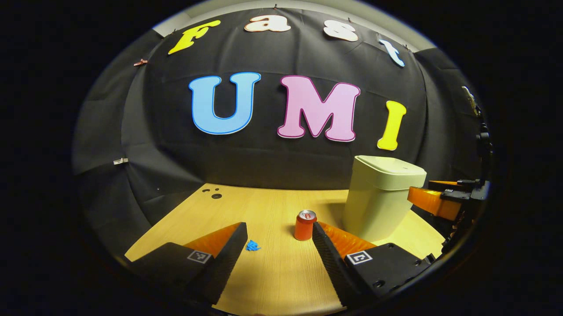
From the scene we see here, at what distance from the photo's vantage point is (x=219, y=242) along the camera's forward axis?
0.094 meters

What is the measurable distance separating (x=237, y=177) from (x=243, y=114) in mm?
361

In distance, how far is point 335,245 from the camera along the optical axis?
9.3 centimetres

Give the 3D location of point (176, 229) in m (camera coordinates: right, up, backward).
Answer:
(-0.397, -0.285, -0.349)

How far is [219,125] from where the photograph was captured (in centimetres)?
56.3

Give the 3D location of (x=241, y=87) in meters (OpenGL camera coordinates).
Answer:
(-0.182, 0.352, -0.509)

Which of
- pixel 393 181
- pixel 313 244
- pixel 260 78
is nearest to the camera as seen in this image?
pixel 393 181

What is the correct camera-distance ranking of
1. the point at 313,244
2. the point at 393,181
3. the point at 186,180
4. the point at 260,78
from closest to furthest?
the point at 393,181
the point at 313,244
the point at 260,78
the point at 186,180

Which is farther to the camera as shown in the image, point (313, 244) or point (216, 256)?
point (313, 244)

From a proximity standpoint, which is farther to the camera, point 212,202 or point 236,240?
point 212,202

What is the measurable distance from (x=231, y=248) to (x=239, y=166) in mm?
612

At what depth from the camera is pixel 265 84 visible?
20.35 inches

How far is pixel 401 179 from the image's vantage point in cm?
24.9

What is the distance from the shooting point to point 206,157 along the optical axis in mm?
640

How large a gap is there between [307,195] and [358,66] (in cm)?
80.9

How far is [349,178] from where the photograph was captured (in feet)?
2.283

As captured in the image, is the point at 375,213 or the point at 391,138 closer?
the point at 375,213

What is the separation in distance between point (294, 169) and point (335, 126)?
29.5cm

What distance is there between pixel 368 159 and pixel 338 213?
0.316 meters

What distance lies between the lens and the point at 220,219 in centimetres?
47.4

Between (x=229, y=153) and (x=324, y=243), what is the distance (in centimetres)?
62.0

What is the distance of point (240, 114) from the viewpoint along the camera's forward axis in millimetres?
553

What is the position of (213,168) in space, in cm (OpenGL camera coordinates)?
(-37.0, -4.1, -67.6)
